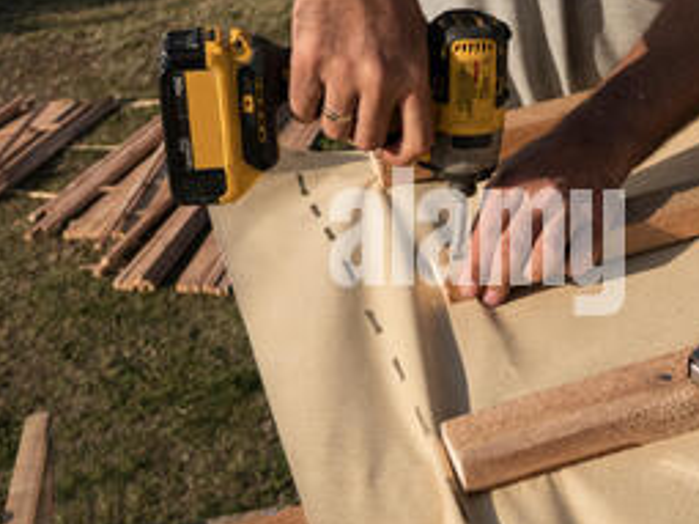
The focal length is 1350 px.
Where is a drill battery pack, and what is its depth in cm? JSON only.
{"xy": [220, 111], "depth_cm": 79.1}
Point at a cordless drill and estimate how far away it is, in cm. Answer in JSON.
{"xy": [256, 105], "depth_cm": 80.4}
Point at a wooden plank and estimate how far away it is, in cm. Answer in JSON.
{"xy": [26, 514], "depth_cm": 116.5}
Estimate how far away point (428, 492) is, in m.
0.67
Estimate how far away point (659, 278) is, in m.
0.79
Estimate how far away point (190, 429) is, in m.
1.69
